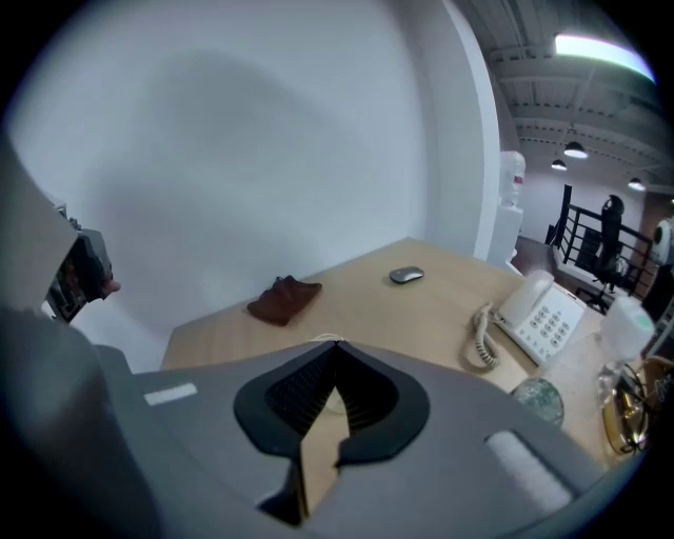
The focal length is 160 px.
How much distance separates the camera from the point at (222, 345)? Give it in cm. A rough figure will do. It's about 30cm away.
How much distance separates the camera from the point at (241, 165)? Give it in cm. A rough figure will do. It's about 33cm away.
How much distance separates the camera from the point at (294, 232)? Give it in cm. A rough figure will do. It's about 47cm away.
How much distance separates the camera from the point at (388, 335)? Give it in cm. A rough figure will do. It's about 29cm away.
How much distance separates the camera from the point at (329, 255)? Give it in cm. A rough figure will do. It's about 56cm away.
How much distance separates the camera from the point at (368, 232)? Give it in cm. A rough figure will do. It's about 61cm away.
